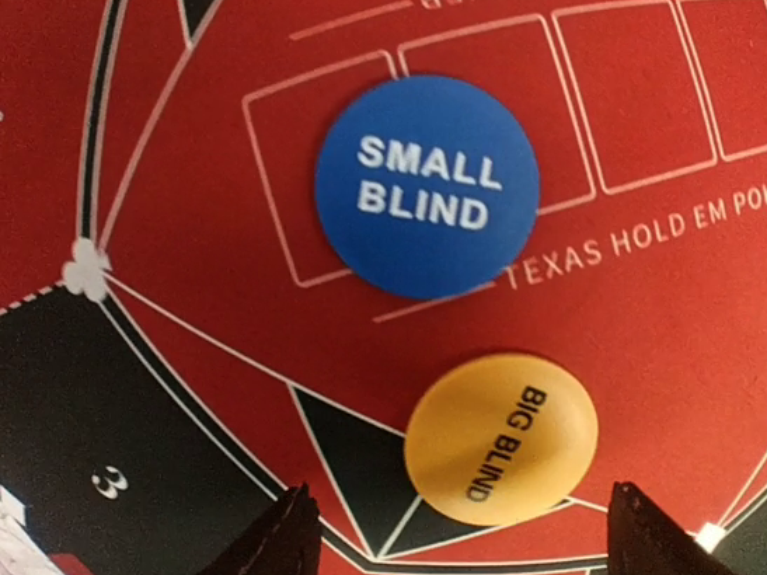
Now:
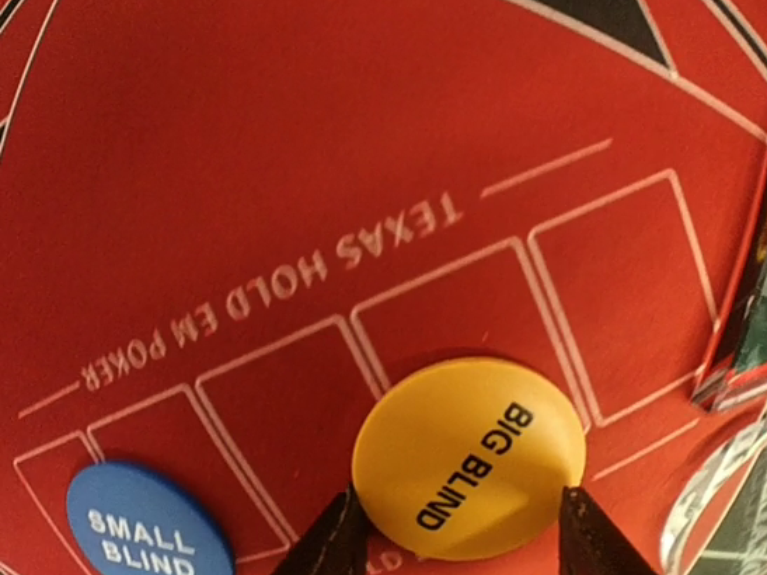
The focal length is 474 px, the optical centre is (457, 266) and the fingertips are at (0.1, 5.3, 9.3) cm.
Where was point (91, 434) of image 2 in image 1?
[402, 53]
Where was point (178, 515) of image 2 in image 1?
[497, 138]
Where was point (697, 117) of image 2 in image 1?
out of view
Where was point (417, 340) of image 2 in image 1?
[716, 33]
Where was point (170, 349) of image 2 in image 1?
out of view
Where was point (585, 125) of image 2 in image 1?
out of view
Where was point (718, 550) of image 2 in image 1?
out of view
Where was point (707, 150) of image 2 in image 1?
out of view
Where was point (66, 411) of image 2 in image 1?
[376, 29]
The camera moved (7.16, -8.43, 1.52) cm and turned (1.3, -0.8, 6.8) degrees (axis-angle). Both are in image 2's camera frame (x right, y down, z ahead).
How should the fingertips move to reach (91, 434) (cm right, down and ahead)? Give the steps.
In image 1: (402, 53)
Lens distortion: too large to triangulate
Depth ≈ 8.5 cm
Right of the camera ≈ -8.8 cm
Down from the camera ≈ 4.0 cm
Offset = (right, down, depth) - fingertips = (-8.8, 4.0, 8.5) - (0.1, 5.3, 9.3) = (-8.9, -1.3, -0.8) cm
Between the fingers? no
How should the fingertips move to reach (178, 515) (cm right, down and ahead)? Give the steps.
In image 1: (497, 138)
Lens distortion: too large to triangulate
Depth ≈ 8.6 cm
Right of the camera ≈ -6.5 cm
Down from the camera ≈ 5.8 cm
Offset = (right, down, depth) - fingertips = (-6.5, 5.8, 8.6) - (0.1, 5.3, 9.3) = (-6.6, 0.5, -0.7) cm
Between the fingers? no
